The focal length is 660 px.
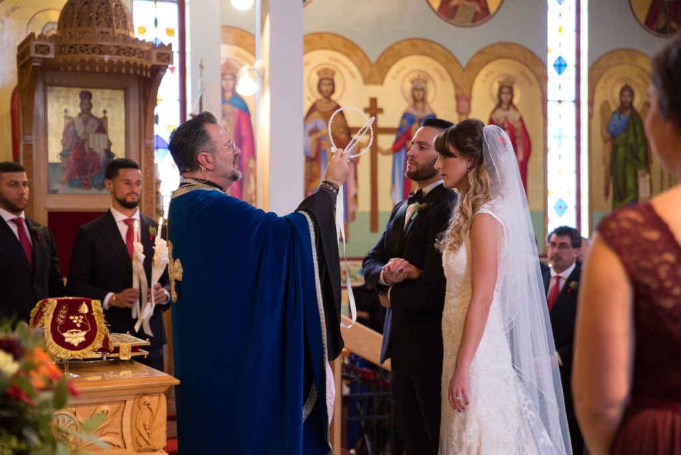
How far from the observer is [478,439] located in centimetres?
262

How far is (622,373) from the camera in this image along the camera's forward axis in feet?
3.83

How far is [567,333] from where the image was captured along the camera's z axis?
4.27 metres

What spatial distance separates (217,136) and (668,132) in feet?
6.85

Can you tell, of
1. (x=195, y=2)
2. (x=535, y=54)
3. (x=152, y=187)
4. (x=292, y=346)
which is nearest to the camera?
(x=292, y=346)

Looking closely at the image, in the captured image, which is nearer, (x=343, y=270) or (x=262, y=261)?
(x=262, y=261)

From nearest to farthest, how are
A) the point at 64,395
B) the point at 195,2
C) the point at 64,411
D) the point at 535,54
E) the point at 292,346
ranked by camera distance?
the point at 64,395
the point at 64,411
the point at 292,346
the point at 195,2
the point at 535,54

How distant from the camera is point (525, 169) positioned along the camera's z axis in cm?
1034

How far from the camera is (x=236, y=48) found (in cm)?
910

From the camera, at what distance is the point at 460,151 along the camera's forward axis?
9.34 ft

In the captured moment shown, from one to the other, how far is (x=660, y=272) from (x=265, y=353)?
5.70ft

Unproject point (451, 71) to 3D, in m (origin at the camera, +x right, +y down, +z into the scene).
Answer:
(1.70, -2.38, 10.12)

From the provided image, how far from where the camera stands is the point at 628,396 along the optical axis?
1.19 meters

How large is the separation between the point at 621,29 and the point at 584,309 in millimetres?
10920

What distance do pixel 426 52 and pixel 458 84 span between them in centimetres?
69

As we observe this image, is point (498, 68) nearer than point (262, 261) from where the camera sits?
No

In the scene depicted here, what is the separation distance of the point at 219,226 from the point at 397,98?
25.1ft

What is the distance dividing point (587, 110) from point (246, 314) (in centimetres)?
929

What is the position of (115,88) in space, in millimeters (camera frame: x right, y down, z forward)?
(-2000, -1235, 5871)

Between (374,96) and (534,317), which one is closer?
(534,317)

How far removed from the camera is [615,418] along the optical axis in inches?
47.0

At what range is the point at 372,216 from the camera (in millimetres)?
9805

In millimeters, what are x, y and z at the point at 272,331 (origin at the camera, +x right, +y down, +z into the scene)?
(-266, 409, 2605)
